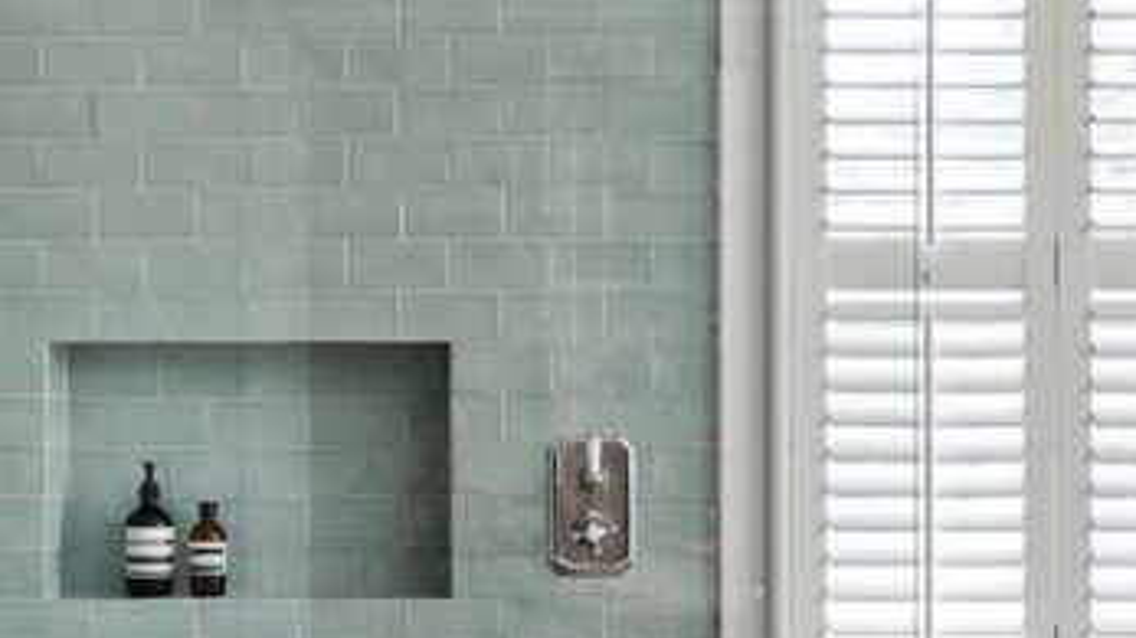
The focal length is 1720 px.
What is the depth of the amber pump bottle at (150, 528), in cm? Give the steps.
Edges: (150, 460), (149, 597)
True size: about 14.0 cm
Apparent size = sqrt((150 - 149)^2 + (597 - 460)^2) = 137 px
Distance = focal length * true size / apparent size = 1720 * 14.0 / 137 = 175.8 cm
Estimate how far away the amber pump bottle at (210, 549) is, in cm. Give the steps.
Edges: (207, 500), (207, 598)
True size: about 10.0 cm
Apparent size = 598 - 500 = 98 px
Distance = focal length * true size / apparent size = 1720 * 10.0 / 98 = 175.5 cm
